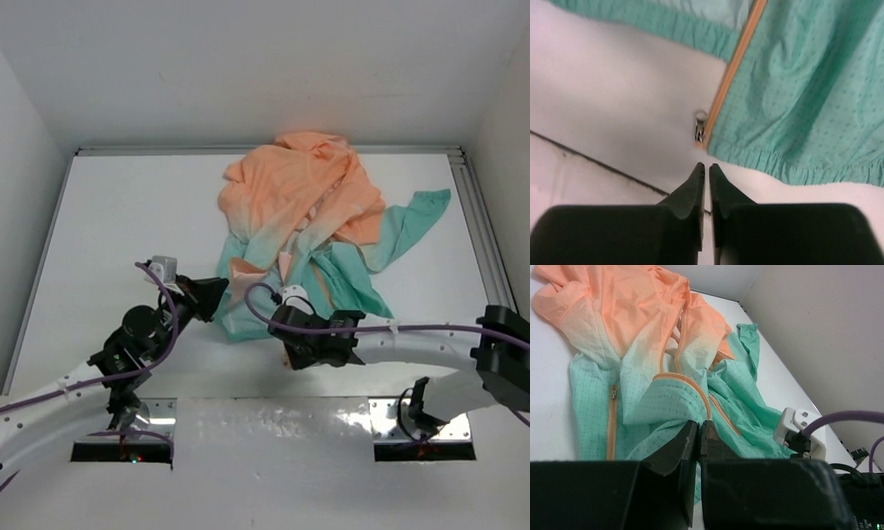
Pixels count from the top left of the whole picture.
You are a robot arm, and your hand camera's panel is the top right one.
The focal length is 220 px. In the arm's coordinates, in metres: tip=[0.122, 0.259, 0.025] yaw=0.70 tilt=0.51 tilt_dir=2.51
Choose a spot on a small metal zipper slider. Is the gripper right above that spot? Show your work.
Small metal zipper slider: at (700, 125)
Spot straight below the gripper: (712, 147)
Gap right in the image: about -0.010 m
Gap up in the image: about 0.018 m
Image right, in the arm's axes = (cos(yaw), sin(yaw)) = (cos(0.70), sin(0.70)) = (0.765, 0.644)
Image up, in the arm's axes = (-sin(yaw), cos(yaw)) = (-0.644, 0.765)
Move = gap right * image right + gap up * image up = -0.010 * (0.765, 0.644) + 0.018 * (-0.644, 0.765) = (-0.019, 0.007) m
Goal = tip + move = (0.122, 0.259) + (-0.019, 0.007) = (0.103, 0.266) m
Length of the move = sqrt((-0.019)^2 + 0.007^2) = 0.02025 m
Lined up (within 0.02 m)? 0.02025 >= 0.02, so no
